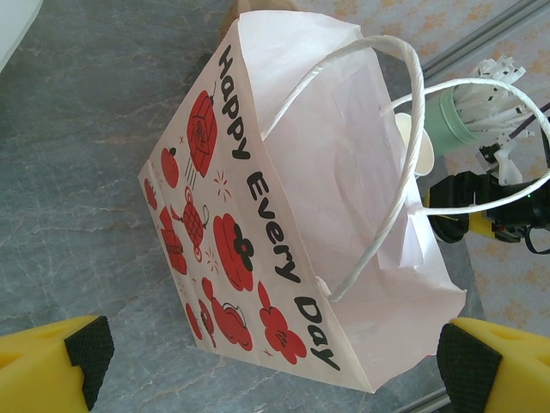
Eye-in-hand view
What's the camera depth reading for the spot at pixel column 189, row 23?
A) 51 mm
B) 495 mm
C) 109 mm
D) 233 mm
B)
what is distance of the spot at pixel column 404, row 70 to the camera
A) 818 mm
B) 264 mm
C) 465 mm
A)
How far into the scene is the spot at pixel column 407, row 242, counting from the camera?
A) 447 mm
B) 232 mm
B)
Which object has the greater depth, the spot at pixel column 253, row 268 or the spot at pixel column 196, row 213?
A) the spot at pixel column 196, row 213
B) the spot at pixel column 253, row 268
A)
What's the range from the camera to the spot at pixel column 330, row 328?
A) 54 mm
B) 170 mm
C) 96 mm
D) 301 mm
B)
